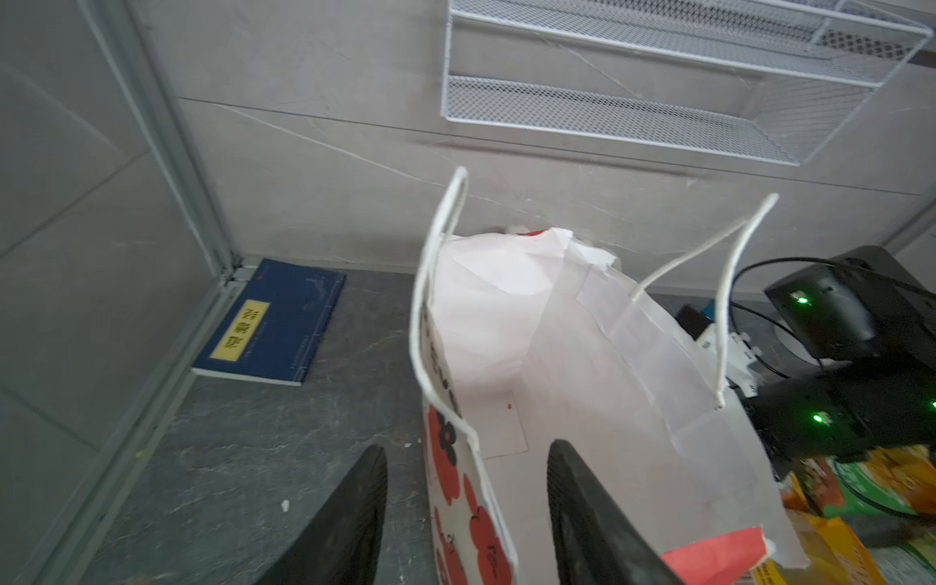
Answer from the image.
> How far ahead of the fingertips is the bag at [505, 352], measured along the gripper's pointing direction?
roughly 245 mm
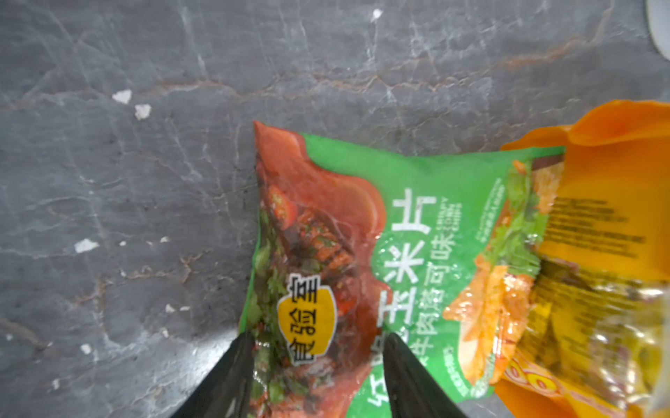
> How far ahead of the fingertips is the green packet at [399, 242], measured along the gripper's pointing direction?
roughly 7 mm
